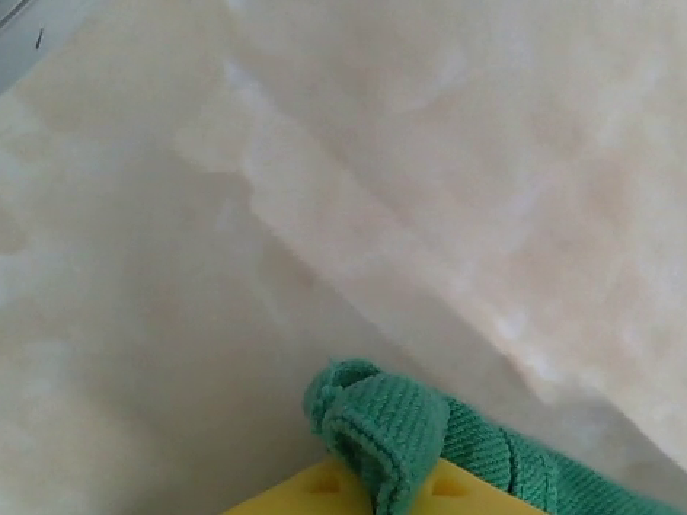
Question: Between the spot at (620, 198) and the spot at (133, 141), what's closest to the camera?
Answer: Between the spot at (620, 198) and the spot at (133, 141), the one that comes first in depth is the spot at (133, 141).

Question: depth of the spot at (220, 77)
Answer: Looking through the camera, the spot at (220, 77) is about 101 millimetres away.

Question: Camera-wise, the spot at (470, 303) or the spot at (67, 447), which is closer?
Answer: The nearer to the camera, of the spot at (470, 303) and the spot at (67, 447), is the spot at (67, 447).

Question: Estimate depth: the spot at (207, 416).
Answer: The distance between the lens and the spot at (207, 416) is 102 millimetres.

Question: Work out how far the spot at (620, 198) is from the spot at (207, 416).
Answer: The estimated distance from the spot at (207, 416) to the spot at (620, 198) is 99 millimetres.

